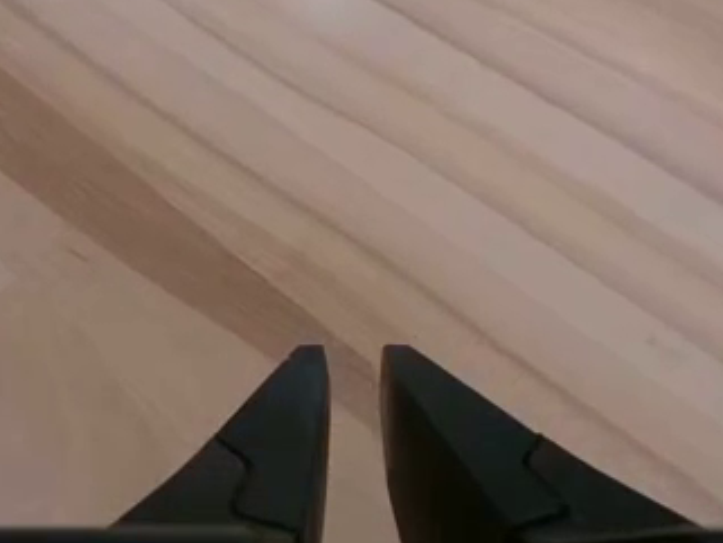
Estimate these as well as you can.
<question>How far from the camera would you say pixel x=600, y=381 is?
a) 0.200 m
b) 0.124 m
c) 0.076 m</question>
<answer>a</answer>
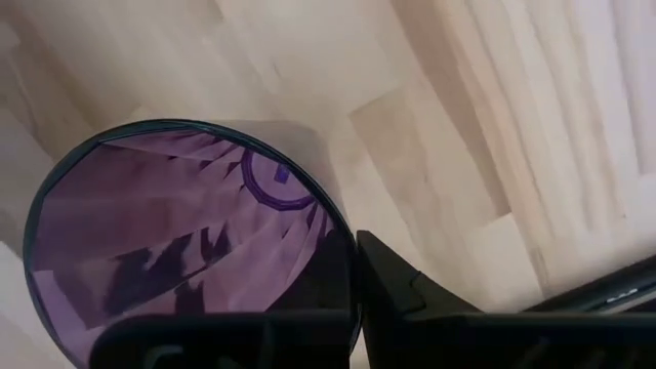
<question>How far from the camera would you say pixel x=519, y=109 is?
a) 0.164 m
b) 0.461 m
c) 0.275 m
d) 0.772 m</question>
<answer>c</answer>
